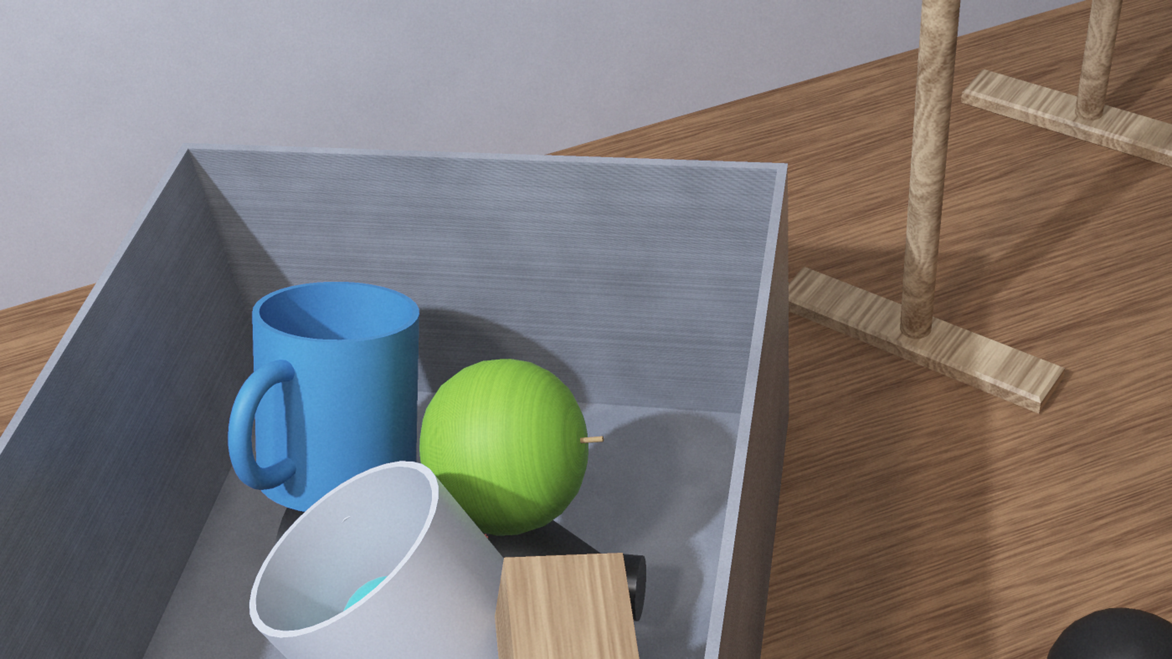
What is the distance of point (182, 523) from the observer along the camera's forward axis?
74.3cm

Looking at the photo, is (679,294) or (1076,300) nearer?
(679,294)

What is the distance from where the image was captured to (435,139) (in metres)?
0.941

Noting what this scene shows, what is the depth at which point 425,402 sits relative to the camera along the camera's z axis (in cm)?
81.7

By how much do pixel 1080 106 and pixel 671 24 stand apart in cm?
26.3

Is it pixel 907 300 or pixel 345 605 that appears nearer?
pixel 345 605

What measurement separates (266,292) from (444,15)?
8.41 inches

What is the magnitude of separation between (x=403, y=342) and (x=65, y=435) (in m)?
0.151

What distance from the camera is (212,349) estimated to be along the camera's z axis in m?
0.766

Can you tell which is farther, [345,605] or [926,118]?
[926,118]

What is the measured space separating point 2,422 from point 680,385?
0.392m

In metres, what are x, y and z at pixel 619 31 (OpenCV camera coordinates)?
(0.021, -0.190, 0.933)

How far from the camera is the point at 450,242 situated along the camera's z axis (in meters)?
0.738

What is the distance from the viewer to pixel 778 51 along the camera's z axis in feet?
3.234

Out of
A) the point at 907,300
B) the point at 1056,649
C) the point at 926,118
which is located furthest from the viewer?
the point at 907,300

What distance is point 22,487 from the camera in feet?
1.976

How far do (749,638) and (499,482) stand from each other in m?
0.123

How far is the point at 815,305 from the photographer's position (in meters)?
0.829

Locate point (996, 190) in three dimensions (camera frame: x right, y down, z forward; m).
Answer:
(0.254, -0.086, 0.905)

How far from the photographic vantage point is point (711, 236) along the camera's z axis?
2.309 feet

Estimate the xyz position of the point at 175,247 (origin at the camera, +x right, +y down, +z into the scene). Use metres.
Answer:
(-0.202, -0.041, 0.720)

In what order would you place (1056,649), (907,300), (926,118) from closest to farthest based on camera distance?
(1056,649)
(926,118)
(907,300)

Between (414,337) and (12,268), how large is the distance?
1.168 feet
